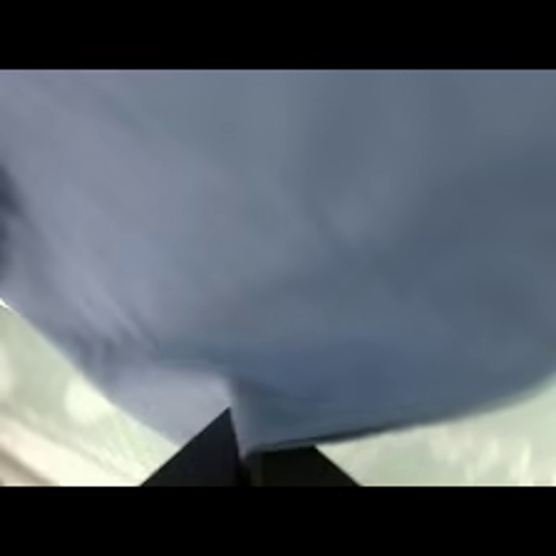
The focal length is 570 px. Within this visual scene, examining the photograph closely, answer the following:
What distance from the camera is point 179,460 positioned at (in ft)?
0.469

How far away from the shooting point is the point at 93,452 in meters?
0.483

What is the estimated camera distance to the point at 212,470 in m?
0.138

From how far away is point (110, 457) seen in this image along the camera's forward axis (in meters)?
0.465

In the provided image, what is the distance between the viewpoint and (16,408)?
1.797ft

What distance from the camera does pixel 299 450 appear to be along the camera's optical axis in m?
0.150

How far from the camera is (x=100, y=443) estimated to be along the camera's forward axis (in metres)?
0.464

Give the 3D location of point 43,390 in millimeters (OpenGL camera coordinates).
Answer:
(-171, -71, -491)

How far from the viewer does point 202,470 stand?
13.7cm

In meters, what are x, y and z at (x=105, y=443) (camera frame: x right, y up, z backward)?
(-0.109, -0.108, -0.458)

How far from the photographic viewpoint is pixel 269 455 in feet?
0.494
